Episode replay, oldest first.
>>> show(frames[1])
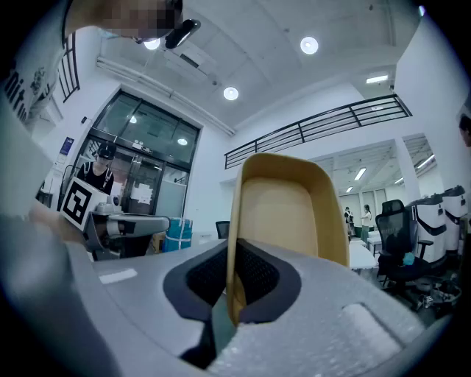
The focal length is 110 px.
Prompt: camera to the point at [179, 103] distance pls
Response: roughly 3.29 meters

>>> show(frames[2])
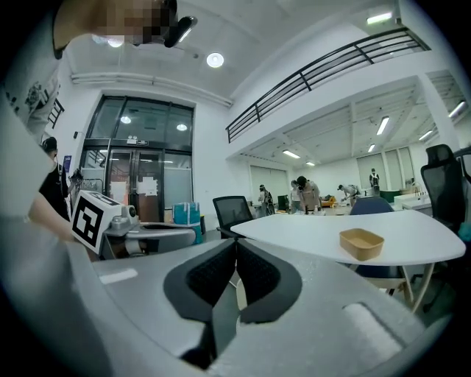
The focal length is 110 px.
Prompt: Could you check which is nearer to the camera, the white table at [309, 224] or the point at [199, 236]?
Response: the white table at [309, 224]

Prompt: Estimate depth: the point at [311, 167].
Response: roughly 5.56 meters

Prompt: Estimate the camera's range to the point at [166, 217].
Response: roughly 2.39 meters

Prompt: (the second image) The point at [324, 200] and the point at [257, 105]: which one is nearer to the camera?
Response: the point at [257, 105]

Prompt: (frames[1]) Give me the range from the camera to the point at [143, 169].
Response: roughly 2.69 meters

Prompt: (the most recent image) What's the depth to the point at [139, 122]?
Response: roughly 2.57 meters

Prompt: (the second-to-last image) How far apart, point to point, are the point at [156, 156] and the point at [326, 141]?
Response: roughly 4.51 meters

